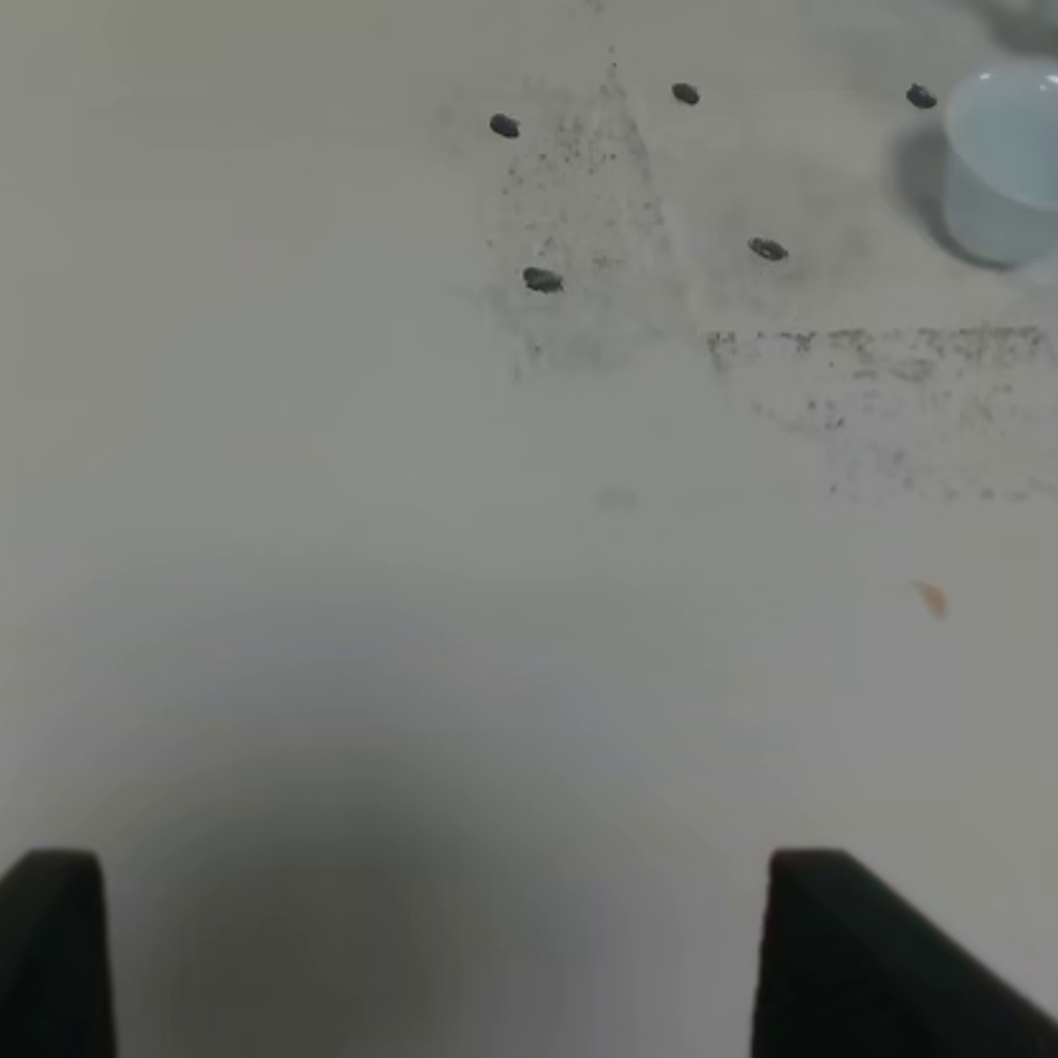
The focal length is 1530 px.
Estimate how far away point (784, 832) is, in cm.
34.2
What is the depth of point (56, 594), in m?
0.359
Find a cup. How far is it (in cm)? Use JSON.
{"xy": [1041, 145], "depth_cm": 44.0}
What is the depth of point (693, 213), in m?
0.445
